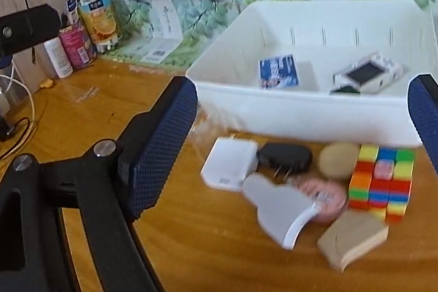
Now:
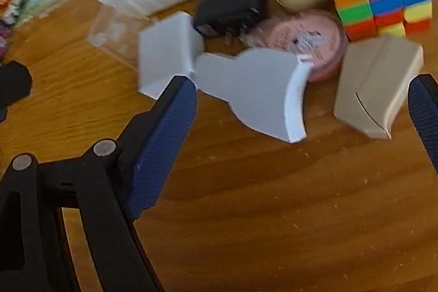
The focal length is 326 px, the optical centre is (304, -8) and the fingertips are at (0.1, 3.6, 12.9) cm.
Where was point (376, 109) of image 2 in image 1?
[341, 249]
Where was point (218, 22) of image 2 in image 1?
[275, 160]
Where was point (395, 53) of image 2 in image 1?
[370, 225]
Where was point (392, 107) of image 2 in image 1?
[350, 253]
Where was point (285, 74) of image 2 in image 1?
[300, 208]
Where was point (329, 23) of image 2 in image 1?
[341, 193]
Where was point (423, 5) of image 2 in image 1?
[399, 206]
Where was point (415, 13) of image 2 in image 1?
[393, 209]
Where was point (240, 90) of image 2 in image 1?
[268, 204]
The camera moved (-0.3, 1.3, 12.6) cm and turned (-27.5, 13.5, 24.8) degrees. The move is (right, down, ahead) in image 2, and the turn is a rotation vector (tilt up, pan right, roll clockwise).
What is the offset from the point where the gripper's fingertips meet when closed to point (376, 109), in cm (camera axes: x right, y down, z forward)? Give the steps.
In image 1: (341, 249)
Lens distortion: too large to triangulate
Depth by eye ~ 16.5 cm
Right of the camera ~ 3.9 cm
Down from the camera ~ 6.3 cm
Offset = (right, down, depth) - fingertips = (3.9, 6.3, 16.5) - (0.1, 3.6, 12.9) = (3.8, 2.7, 3.6) cm
Between the fingers? no
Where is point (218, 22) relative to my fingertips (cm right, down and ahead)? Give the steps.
In image 1: (275, 160)
Lens distortion: too large to triangulate
Depth by eye ~ 24.1 cm
Right of the camera ~ -6.5 cm
Down from the camera ~ 2.3 cm
Offset = (right, down, depth) - fingertips = (-6.5, 2.3, 24.1) - (0.1, 3.6, 12.9) = (-6.6, -1.3, 11.2) cm
Between the fingers? no
